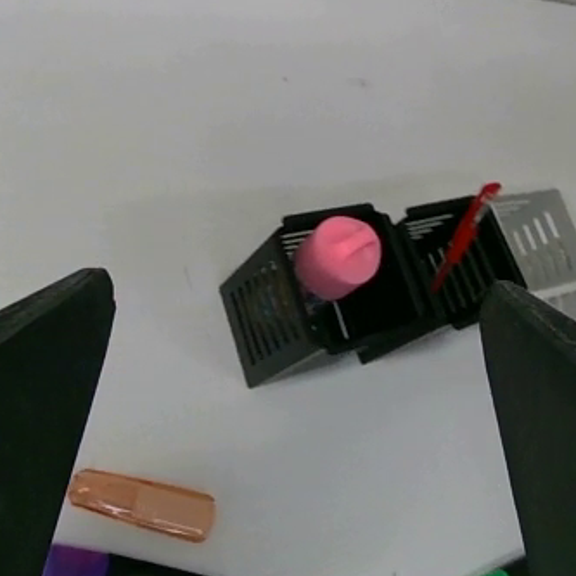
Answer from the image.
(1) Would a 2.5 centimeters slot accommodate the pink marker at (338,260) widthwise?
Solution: No.
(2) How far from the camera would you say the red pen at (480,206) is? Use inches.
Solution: 18.6
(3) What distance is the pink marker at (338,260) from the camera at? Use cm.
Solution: 37.7
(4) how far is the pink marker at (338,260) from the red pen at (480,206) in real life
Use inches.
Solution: 5.6
